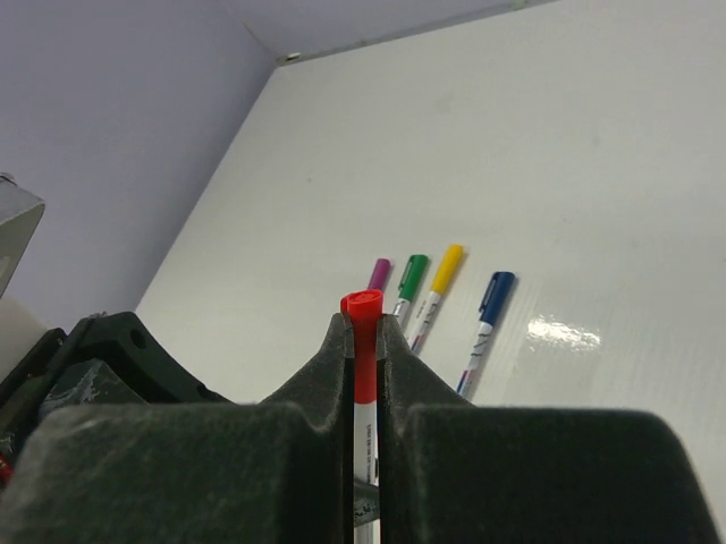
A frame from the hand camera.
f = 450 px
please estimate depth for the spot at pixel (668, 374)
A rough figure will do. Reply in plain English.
The spot at pixel (668, 374) sits about 24 cm away.
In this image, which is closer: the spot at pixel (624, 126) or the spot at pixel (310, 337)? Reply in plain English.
The spot at pixel (624, 126), by the look of it.
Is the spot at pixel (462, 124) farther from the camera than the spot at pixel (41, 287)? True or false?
false
